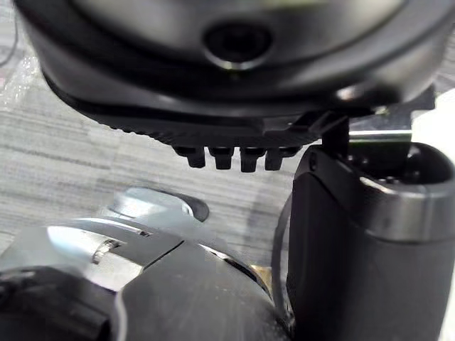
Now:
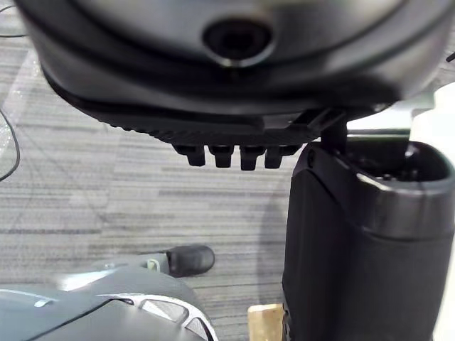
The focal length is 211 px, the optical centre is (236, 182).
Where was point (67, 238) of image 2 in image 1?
[75, 166]
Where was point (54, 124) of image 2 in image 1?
hidden
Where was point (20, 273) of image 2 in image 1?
[29, 189]
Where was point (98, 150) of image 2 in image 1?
hidden
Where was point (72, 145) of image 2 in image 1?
hidden
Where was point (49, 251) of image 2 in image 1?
[57, 175]
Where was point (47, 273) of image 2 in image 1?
[54, 194]
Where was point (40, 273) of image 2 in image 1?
[47, 192]
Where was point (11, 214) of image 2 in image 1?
[25, 135]
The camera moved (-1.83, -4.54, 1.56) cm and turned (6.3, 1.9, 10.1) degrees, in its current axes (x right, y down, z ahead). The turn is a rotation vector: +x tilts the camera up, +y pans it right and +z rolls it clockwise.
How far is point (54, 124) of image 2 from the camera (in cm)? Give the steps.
Match in image 1: hidden, so can't triangulate
Depth ≈ 59.8 cm
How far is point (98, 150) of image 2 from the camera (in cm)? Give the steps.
Match in image 1: hidden, so can't triangulate
Depth ≈ 59.6 cm
